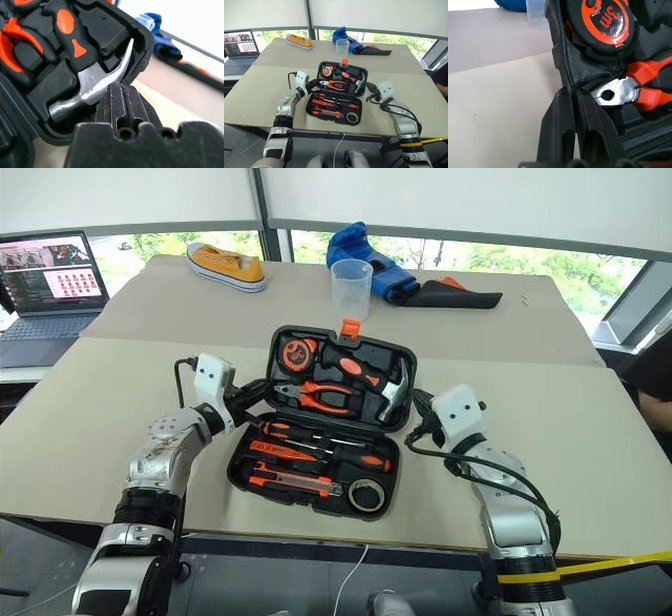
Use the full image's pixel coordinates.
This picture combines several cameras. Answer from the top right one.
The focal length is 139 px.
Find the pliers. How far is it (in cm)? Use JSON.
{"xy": [630, 92], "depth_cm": 11.6}
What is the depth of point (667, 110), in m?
0.127
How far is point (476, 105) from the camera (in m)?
0.170
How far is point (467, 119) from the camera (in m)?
0.154
